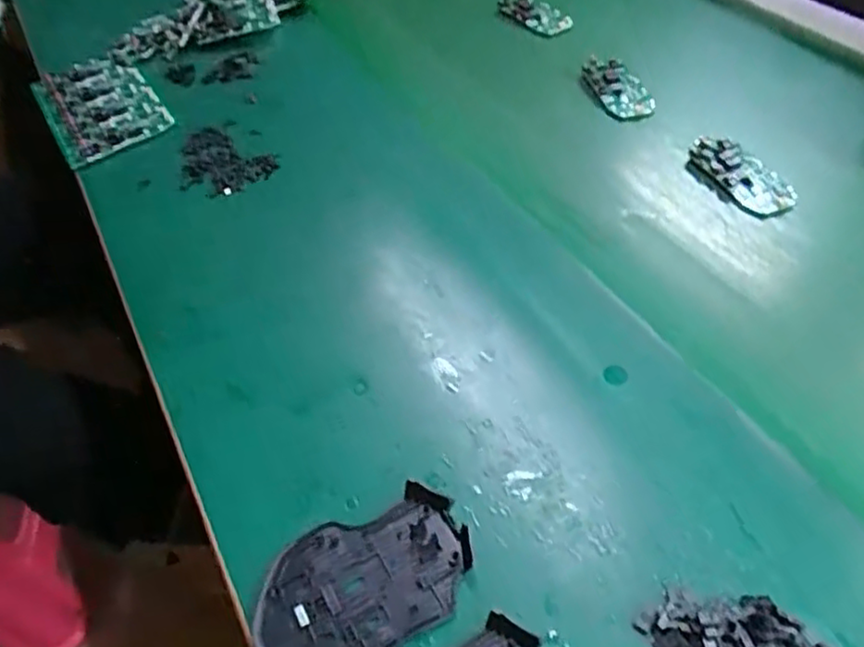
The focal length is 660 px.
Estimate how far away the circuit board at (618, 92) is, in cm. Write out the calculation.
Edge pixels: (590, 57), (643, 118)
Physical size ≈ 7.7 cm
Apparent size = sqrt((643 - 590)^2 + (118 - 57)^2) = 81 px
Depth = focal length * physical size / apparent size = 660 * 7.7 / 81 = 62.7 cm
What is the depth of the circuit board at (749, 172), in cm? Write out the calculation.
Edge pixels: (696, 138), (788, 211)
Physical size ≈ 9.4 cm
Apparent size = sqrt((788 - 696)^2 + (211 - 138)^2) = 117 px
Depth = focal length * physical size / apparent size = 660 * 9.4 / 117 = 53.0 cm
